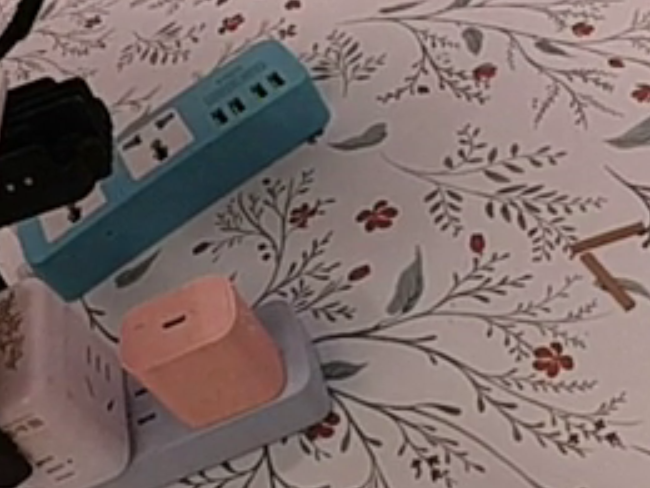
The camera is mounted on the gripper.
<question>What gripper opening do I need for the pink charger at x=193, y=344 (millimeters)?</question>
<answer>44 mm wide.</answer>
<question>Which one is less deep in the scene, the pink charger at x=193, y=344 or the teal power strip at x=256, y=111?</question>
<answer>The pink charger, it seems.</answer>
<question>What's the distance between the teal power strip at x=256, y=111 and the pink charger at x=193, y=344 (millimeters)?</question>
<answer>That's roughly 155 mm.</answer>
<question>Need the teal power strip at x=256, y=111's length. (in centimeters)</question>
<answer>Roughly 15.5 cm at its longest.</answer>
